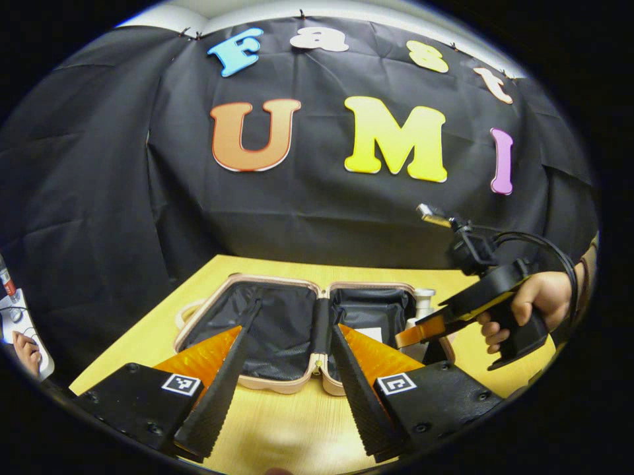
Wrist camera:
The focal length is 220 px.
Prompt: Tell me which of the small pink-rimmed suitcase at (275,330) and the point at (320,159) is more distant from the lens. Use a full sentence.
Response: As for the small pink-rimmed suitcase at (275,330) and the point at (320,159), the farther away is the point at (320,159).

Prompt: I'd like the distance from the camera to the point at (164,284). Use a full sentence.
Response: The point at (164,284) appears at a camera distance of 0.683 meters.

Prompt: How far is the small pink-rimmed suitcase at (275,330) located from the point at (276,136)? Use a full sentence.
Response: A string stretched from the small pink-rimmed suitcase at (275,330) to the point at (276,136) would measure 0.588 meters.

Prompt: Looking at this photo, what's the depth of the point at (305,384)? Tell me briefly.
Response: The point at (305,384) is at a depth of 0.254 meters.

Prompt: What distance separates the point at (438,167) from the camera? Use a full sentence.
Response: The point at (438,167) appears at a camera distance of 0.551 meters.

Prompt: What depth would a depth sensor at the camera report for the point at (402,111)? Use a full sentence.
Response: The z-distance from the camera to the point at (402,111) is 0.510 meters.

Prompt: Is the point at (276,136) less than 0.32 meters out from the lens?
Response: Nope.

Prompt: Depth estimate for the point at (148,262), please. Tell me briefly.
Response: The point at (148,262) sits 0.622 meters from the camera.

